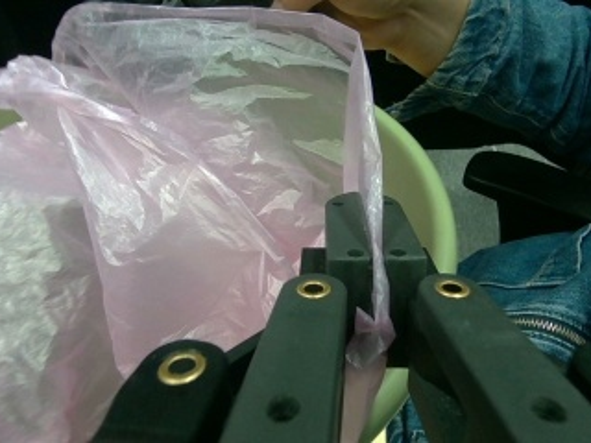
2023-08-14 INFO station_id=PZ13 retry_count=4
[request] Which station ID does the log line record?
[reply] PZ13
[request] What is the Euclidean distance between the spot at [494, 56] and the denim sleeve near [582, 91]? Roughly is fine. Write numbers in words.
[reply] ten centimetres
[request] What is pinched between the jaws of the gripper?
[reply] The gripper is pinching the edge of a thin pink plastic bag.
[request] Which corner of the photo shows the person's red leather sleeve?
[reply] The sleeve is in the top right corner, but it is blue denim rather than red leather.
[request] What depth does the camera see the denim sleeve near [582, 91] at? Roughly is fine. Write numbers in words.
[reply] thirty centimetres
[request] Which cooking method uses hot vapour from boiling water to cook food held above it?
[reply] Steaming
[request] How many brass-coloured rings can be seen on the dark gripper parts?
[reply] Three brass-coloured rings can be seen.
